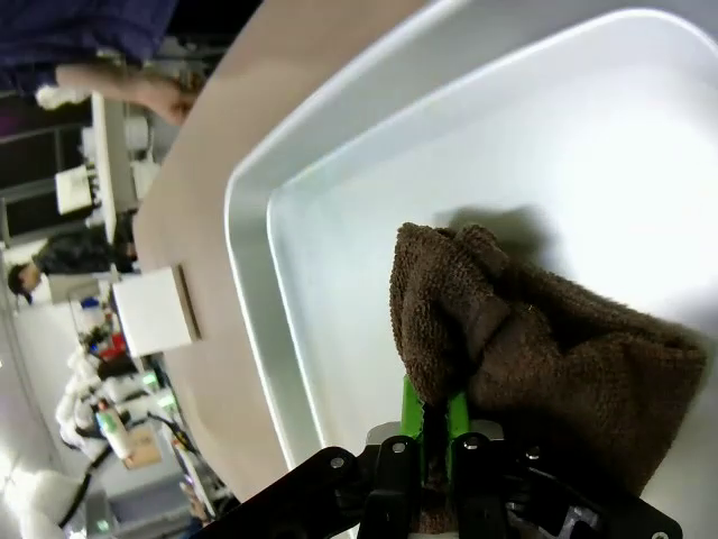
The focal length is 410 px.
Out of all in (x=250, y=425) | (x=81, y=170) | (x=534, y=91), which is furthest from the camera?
(x=81, y=170)

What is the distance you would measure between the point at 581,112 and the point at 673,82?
3.0 cm

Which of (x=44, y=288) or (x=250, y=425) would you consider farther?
(x=44, y=288)

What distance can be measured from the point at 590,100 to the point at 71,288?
20.016 ft

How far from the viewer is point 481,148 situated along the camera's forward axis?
4.96 inches

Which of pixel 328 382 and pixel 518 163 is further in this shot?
pixel 328 382

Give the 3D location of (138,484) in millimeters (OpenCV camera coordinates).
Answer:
(-3060, 2881, 4785)

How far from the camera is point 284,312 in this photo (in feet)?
0.90

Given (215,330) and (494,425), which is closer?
(494,425)

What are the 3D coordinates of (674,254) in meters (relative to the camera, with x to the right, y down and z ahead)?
(0.084, -0.007, 0.083)

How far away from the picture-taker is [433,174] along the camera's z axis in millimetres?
146

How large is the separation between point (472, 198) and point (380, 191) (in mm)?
48

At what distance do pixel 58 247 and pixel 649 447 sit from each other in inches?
99.29

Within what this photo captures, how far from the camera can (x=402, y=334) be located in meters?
0.12

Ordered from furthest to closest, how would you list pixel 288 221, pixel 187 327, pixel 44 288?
pixel 44 288, pixel 187 327, pixel 288 221

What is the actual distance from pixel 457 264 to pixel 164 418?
91.15 inches

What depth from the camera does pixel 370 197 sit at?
177 mm

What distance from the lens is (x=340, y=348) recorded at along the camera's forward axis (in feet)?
0.75

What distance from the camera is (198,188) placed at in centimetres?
38.3

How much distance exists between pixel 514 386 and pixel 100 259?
2.47m

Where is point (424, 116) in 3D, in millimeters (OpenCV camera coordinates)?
(26, -61, 141)

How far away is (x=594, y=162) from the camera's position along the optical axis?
9.7cm

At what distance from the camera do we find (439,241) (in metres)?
0.12
